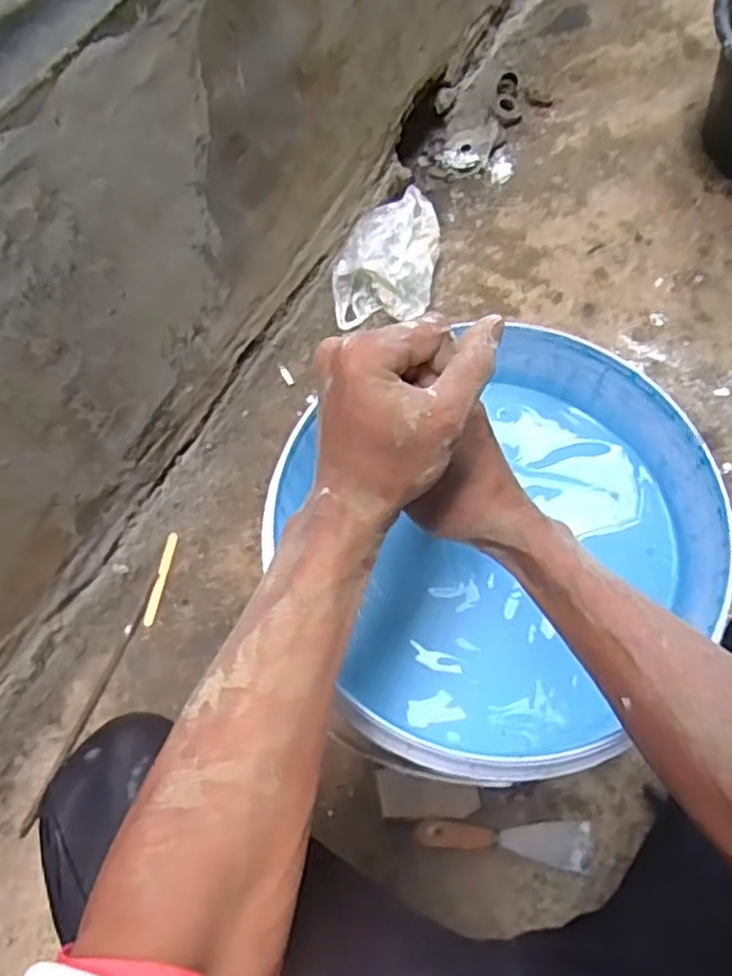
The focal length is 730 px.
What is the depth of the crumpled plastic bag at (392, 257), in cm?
96.3
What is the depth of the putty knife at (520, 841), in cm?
72.0
